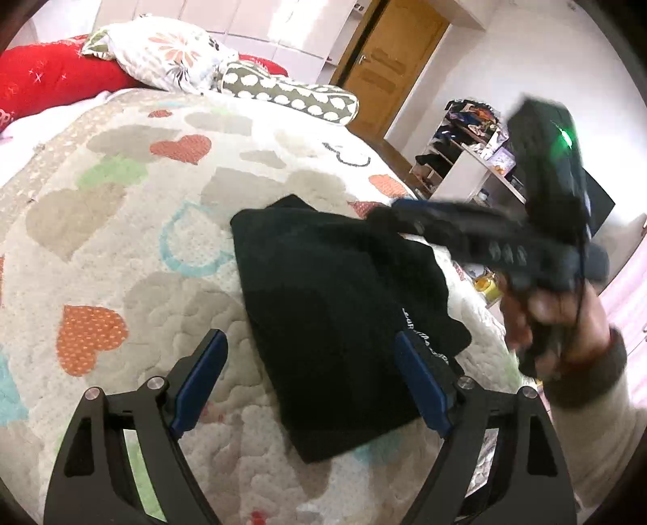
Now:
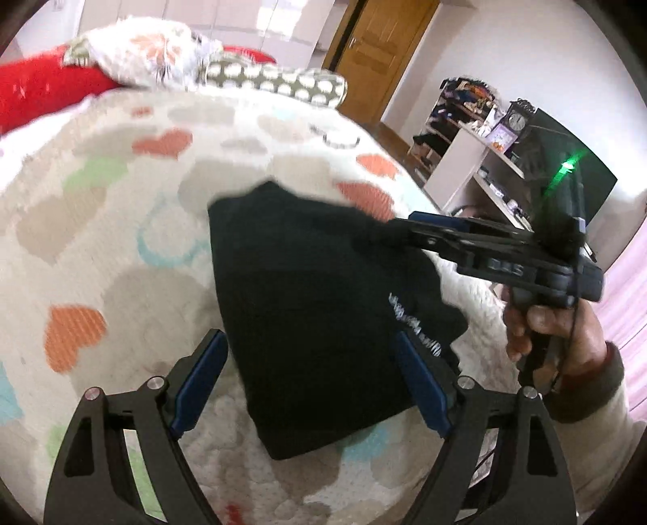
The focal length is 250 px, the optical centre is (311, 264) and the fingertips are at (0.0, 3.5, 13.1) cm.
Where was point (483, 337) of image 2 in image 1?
[484, 354]
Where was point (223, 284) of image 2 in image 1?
[249, 294]
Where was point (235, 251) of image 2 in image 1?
[259, 263]
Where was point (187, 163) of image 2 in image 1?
[207, 171]
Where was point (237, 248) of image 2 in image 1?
[261, 259]
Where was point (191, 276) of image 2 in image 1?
[217, 284]
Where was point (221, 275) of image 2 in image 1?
[247, 285]
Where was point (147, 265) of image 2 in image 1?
[171, 271]
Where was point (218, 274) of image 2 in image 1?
[244, 285]
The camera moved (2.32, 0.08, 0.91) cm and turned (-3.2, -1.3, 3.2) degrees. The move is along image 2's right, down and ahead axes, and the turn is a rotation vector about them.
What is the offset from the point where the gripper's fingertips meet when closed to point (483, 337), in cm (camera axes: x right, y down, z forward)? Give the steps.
Same point in image 1: (484, 354)
Lens distortion: too large to triangulate
Depth by eye ≈ 23.2 cm
Right of the camera ≈ 20.1 cm
Down from the camera ≈ 8.4 cm
Offset = (right, down, depth) − fingertips = (20.1, 8.4, 23.2) − (0.0, 3.5, 13.1) = (20.1, 4.9, 10.1) cm
Between the fingers? no
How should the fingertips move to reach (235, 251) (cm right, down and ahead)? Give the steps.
Same point in image 1: (259, 263)
Lens distortion: too large to triangulate
Depth by eye ≈ 17.2 cm
Right of the camera ≈ -5.4 cm
Down from the camera ≈ -0.9 cm
Offset = (right, down, depth) − fingertips = (-5.4, -0.9, 17.2) − (0.0, 3.5, 13.1) = (-5.4, -4.4, 4.1) cm
Between the fingers? no
